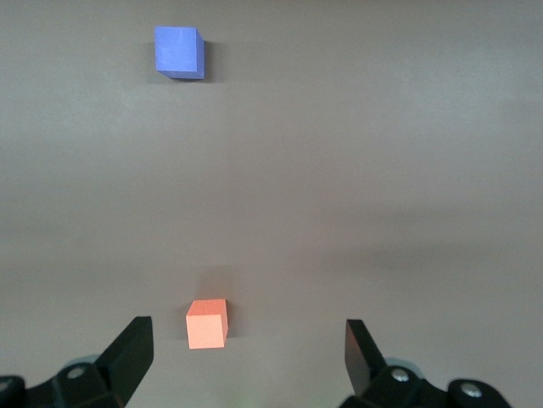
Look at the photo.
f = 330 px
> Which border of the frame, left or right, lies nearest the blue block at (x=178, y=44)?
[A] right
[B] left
[B] left
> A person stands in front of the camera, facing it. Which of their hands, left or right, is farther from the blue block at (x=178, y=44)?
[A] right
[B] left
[B] left
